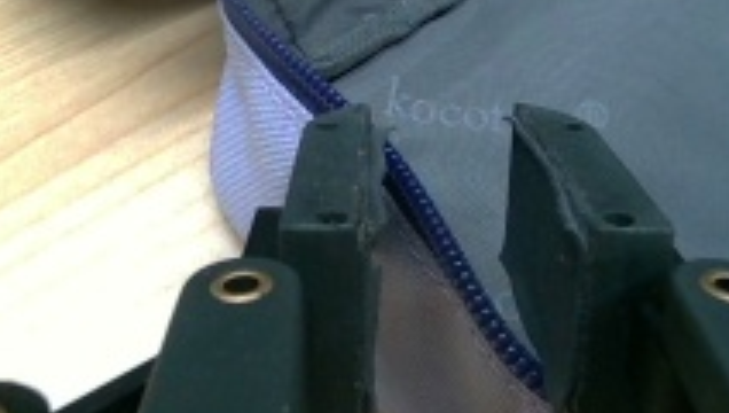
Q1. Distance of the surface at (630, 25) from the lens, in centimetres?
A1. 15.9 centimetres

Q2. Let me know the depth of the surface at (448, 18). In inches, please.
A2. 6.2 inches

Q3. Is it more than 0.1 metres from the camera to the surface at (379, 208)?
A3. No

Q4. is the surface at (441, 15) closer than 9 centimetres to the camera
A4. No

